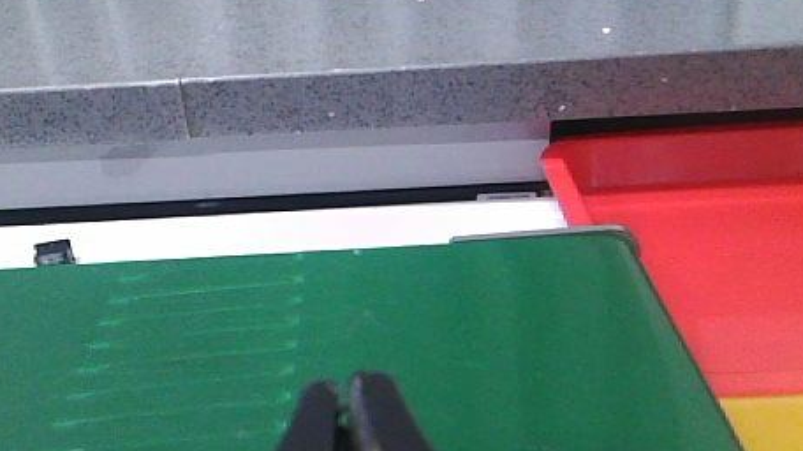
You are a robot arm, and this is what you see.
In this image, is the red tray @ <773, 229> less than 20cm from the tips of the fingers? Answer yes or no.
No

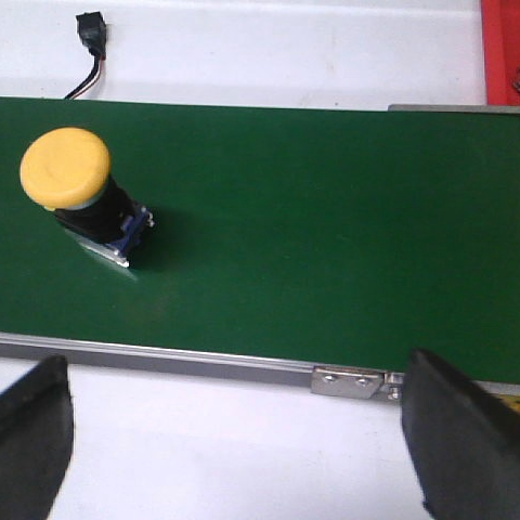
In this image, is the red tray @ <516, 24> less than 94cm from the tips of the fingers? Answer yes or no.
Yes

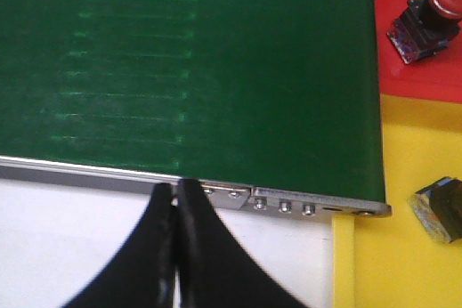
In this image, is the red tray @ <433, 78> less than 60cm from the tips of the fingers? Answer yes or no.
Yes

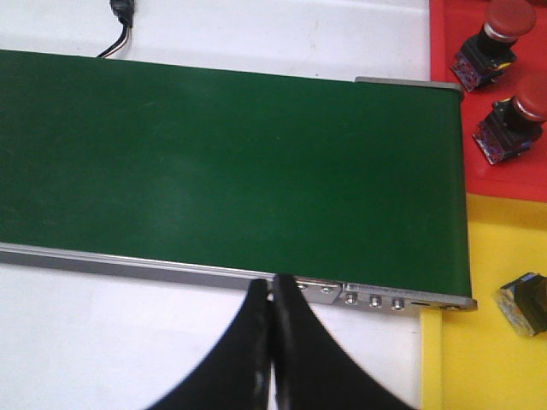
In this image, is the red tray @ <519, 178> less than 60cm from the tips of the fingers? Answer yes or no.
Yes

